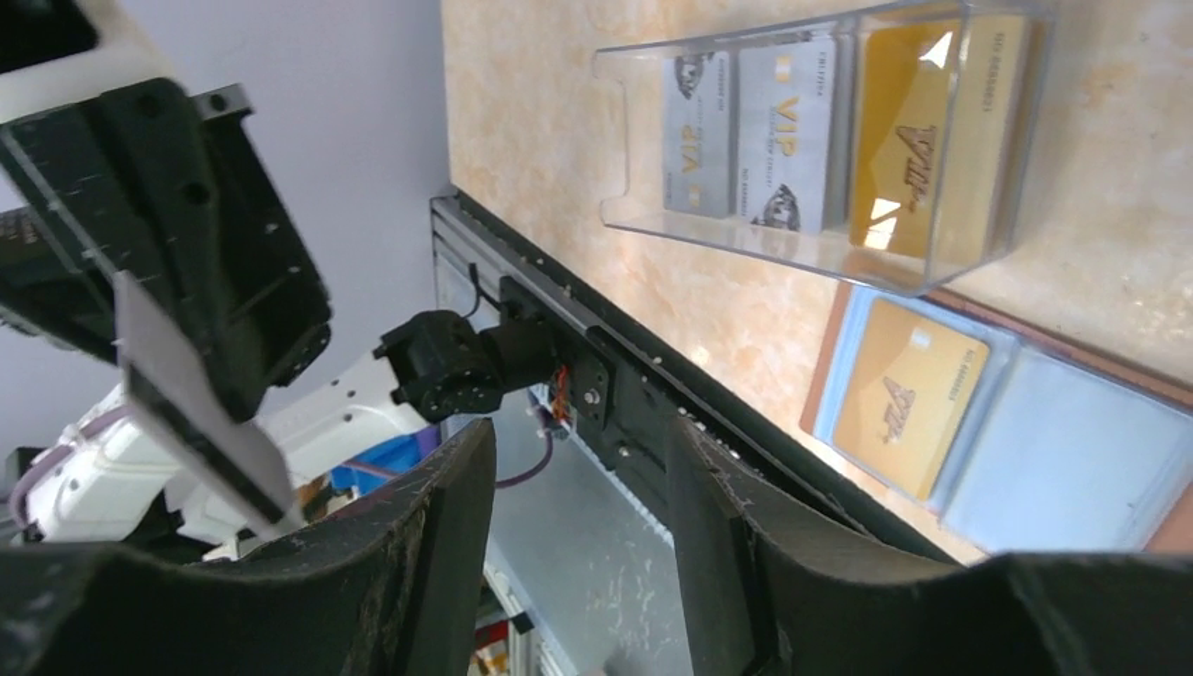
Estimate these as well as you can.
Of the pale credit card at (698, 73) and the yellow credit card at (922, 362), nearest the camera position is the yellow credit card.
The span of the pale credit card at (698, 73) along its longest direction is 0.085 m.
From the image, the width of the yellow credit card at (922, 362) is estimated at 0.051 m.
